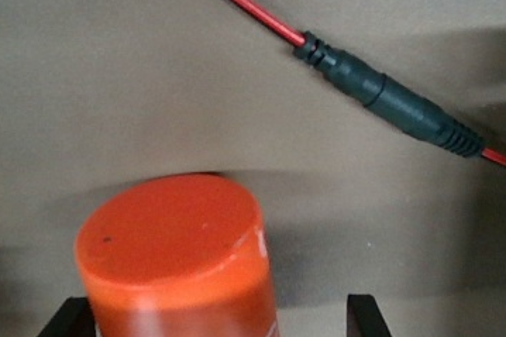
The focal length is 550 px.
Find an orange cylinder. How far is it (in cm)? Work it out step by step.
Location: (172, 255)
Endpoints: (101, 328), (273, 302)
Span in pixels = √((273 − 101)² + (328 − 302)²) = 174 px
Actual span ≈ 4.2 cm
Depth = focal length × actual span / span in pixels = 550 × 4.2 / 174 = 13.3 cm
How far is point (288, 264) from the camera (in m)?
0.170
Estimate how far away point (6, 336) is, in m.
0.173
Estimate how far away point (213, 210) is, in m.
0.135
